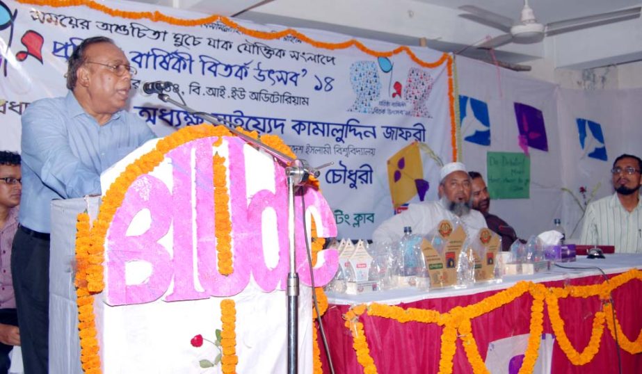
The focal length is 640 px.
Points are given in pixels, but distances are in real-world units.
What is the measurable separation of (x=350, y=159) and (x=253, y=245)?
3.15 m

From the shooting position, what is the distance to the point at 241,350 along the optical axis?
2.25 meters

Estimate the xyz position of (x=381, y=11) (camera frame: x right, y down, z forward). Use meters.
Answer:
(0.56, -1.64, 5.98)

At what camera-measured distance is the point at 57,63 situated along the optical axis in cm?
400

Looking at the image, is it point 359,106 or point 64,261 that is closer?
point 64,261

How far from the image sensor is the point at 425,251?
2.94 meters

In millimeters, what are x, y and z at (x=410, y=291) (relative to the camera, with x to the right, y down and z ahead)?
(400, 467, 2855)

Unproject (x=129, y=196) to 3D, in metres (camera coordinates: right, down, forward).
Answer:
(-0.61, 0.03, 2.05)

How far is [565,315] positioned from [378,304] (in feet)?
4.36

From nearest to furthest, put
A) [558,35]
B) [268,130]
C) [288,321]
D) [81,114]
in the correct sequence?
[288,321] → [81,114] → [268,130] → [558,35]

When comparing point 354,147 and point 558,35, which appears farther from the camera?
point 558,35

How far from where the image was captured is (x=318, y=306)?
98.0 inches

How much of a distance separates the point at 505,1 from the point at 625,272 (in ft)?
11.3

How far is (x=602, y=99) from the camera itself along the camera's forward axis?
324 inches

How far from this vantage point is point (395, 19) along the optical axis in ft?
19.9

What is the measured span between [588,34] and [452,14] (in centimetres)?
201

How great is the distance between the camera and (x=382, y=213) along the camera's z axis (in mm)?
5629

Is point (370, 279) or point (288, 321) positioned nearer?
point (288, 321)

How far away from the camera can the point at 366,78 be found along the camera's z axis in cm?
554

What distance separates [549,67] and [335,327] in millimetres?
6246

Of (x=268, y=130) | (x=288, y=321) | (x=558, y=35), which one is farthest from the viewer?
(x=558, y=35)

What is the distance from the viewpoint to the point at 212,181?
2.23 m

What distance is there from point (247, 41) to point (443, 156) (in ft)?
7.46
